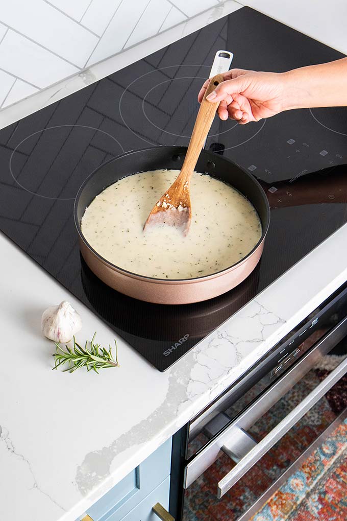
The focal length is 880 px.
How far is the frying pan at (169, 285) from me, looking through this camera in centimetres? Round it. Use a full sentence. The distance from the camera to the frying pan at (169, 285) is 115 centimetres.
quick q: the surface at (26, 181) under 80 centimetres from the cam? no
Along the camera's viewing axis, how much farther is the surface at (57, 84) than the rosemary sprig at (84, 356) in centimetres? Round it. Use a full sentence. The depth gap between the rosemary sprig at (84, 356) and the farther surface at (57, 84) is 49 centimetres.
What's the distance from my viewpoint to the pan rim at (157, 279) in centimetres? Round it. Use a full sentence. The pan rim at (157, 279) lies at roughly 114 centimetres from the camera.
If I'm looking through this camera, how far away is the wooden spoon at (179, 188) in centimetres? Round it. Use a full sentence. The camera's distance to the wooden spoon at (179, 188) comes out to 127 centimetres.
